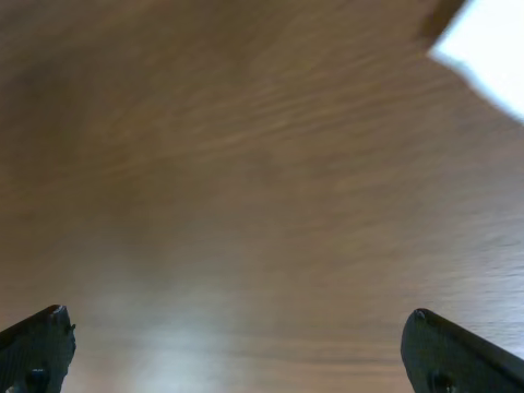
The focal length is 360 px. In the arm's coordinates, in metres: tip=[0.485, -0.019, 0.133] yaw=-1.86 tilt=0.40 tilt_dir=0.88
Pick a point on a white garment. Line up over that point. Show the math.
White garment: at (514, 43)
Going straight down, the gripper lands at: (319, 195)
Offset right in the image ≈ 0.083 m
Offset up in the image ≈ 0.083 m
Image right, in the arm's axes = (cos(yaw), sin(yaw)) = (cos(-1.86), sin(-1.86)) = (-0.285, -0.958)
Image up, in the arm's axes = (-sin(yaw), cos(yaw)) = (0.958, -0.285)
Move = offset right · image right + offset up · image up = 0.083 · (-0.285, -0.958) + 0.083 · (0.958, -0.285) = (0.056, -0.103) m
Target = tip + move = (0.485, -0.019) + (0.056, -0.103) = (0.541, -0.122) m
Length of the move = √(0.056² + (-0.103)²) = 0.117 m
Already lined up (within 0.02 m)? 0.117 ≥ 0.02, so no
